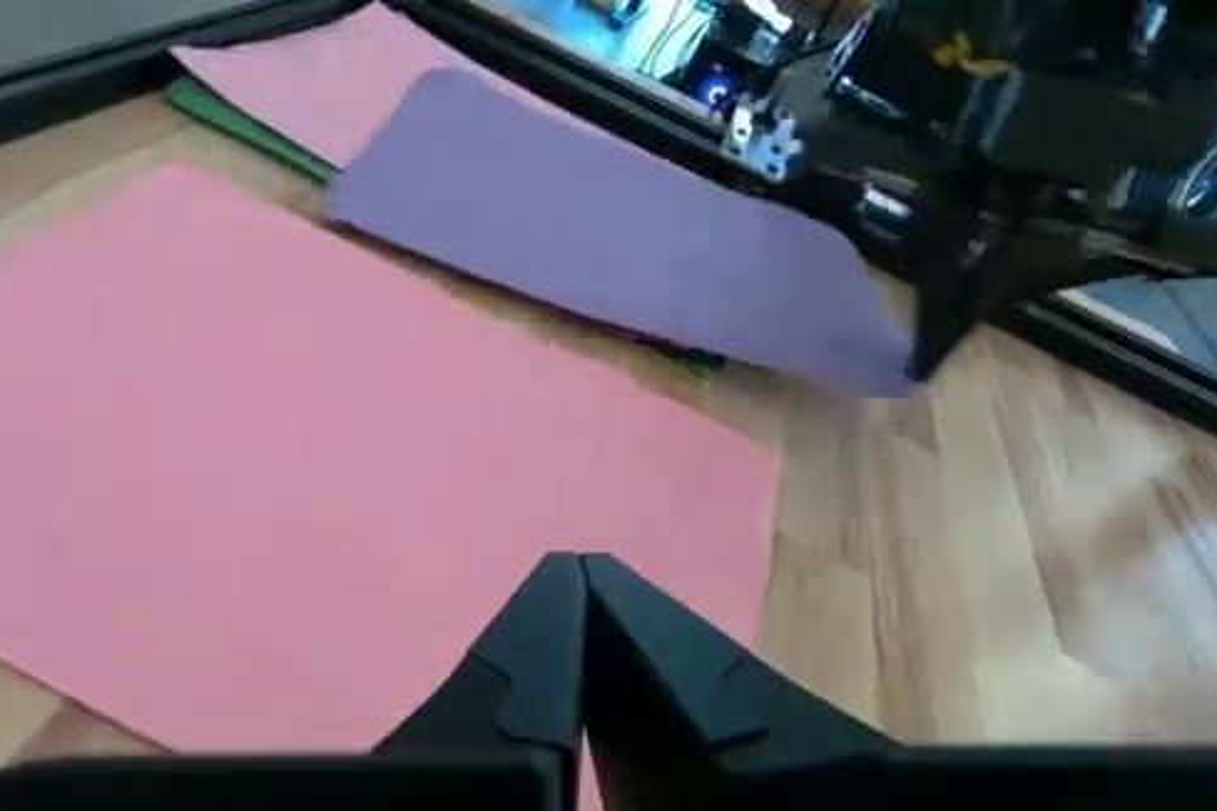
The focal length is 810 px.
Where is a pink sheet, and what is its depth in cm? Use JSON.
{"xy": [180, 456], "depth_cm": 25.0}
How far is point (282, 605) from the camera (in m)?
0.227
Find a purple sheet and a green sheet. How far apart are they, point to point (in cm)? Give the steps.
Purple sheet: pixel (506, 195), depth ≈ 44.3 cm
Green sheet: pixel (192, 95), depth ≈ 40.4 cm
Difference in the image plane ≈ 16.2 cm
Depth difference = 44.3 - 40.4 = 3.9 cm
Total distance = sqrt(difference in the image plane^2 + depth difference^2) = sqrt(16.2^2 + 3.9^2) = 16.7 cm
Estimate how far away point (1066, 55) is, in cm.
32.0
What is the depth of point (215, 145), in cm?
38.6
